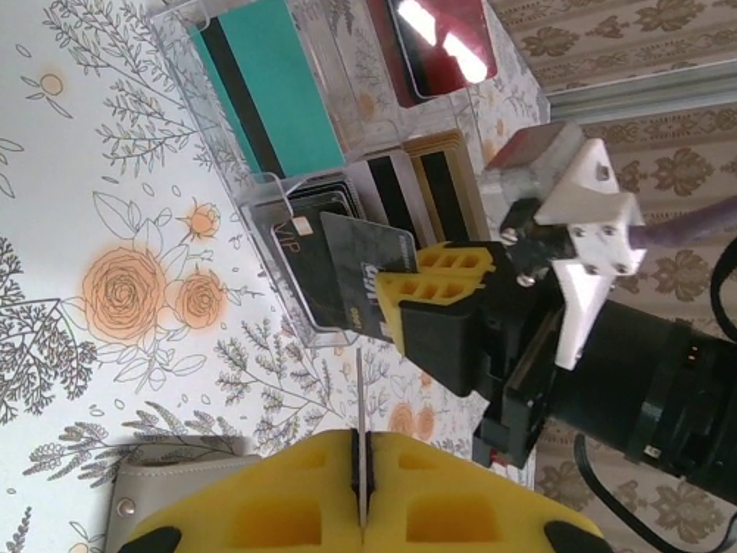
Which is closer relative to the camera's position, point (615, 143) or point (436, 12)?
point (436, 12)

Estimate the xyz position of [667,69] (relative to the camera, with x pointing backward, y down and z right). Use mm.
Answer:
(-768, -279, 402)

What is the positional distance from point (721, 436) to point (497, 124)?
0.479 metres

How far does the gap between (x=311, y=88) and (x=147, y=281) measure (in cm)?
11.7

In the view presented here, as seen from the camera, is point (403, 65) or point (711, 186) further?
point (711, 186)

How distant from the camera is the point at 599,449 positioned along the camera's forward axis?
0.746 m

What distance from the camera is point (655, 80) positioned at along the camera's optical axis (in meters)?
0.782

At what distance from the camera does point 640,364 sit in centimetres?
21.9

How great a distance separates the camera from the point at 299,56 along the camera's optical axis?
26.0 cm

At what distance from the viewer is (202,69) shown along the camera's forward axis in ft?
0.905

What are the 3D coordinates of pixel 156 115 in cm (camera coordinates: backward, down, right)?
(-25.6, -7.4, -9.7)

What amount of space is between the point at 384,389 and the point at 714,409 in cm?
24.3

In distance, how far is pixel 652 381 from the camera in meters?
0.216

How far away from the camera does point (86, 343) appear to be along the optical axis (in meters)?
0.228

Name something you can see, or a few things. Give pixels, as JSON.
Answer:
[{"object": "clear rack", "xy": [334, 74]}]

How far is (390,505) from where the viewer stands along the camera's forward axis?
0.226 ft

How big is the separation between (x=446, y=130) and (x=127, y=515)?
23.5 cm
